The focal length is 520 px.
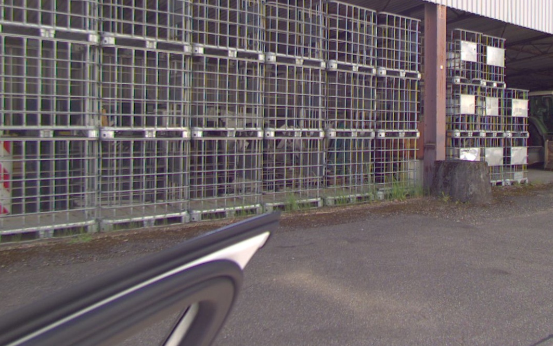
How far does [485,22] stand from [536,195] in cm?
1008

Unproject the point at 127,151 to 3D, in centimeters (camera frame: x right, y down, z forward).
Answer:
(-219, -33, 796)

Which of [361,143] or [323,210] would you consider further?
[361,143]

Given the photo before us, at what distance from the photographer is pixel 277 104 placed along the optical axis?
8.22 metres

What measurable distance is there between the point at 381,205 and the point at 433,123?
2709 mm

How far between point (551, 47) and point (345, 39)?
17608 mm

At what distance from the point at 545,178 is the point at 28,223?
458 inches

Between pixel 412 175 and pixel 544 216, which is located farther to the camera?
pixel 412 175

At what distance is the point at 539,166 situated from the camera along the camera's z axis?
682 inches

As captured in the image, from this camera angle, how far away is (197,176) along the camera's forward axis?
8.57m

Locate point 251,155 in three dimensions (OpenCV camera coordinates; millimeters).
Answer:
(-383, -277, 8372)

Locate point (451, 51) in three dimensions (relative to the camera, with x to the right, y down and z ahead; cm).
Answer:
(437, -290, 1235)

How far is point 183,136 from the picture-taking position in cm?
725

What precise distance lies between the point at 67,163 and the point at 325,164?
4.01m

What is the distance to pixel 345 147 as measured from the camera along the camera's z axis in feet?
29.7

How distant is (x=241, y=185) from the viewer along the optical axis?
9.59 metres

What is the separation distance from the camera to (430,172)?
10.6 meters

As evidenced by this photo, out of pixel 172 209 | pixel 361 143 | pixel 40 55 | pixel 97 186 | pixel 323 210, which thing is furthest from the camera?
pixel 361 143

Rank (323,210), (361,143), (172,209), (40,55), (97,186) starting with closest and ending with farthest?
1. (40,55)
2. (97,186)
3. (172,209)
4. (323,210)
5. (361,143)

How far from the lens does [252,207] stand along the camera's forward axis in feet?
27.0

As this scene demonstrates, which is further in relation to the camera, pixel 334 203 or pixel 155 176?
pixel 334 203

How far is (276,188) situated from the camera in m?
10.1

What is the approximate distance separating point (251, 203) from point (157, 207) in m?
1.35
